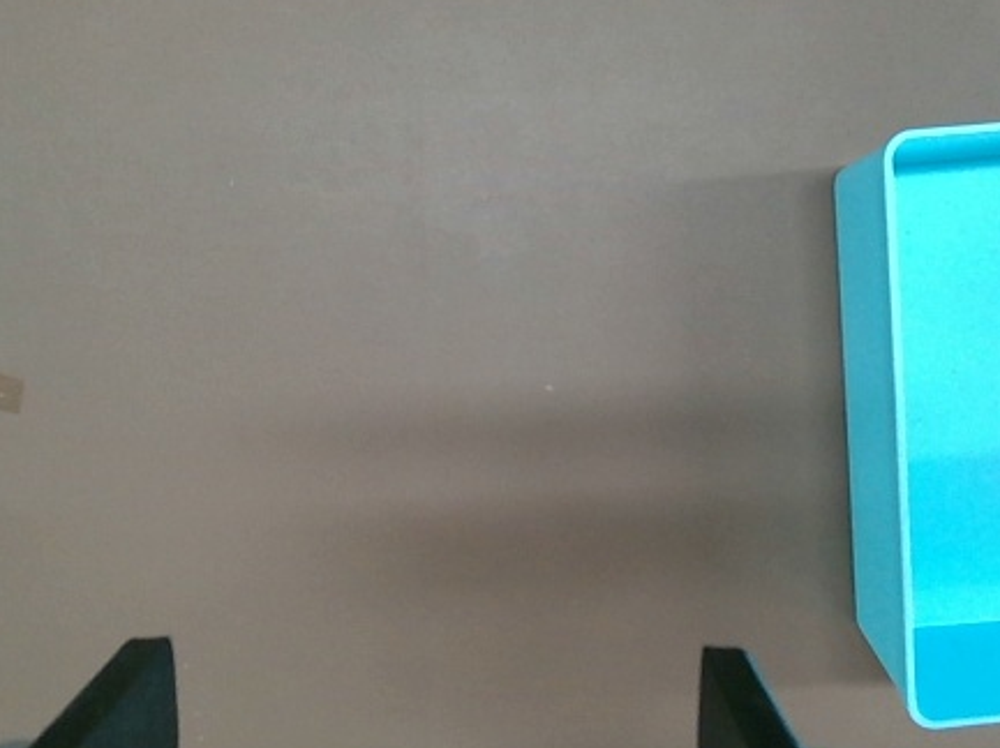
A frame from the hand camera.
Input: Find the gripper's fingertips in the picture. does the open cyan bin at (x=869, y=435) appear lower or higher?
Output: higher
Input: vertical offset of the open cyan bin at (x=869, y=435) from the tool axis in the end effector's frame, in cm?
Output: down: 3.6
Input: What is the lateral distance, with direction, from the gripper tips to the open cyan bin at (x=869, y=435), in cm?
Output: right: 22.8
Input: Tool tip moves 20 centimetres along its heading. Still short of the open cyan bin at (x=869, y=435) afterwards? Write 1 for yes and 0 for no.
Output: 1
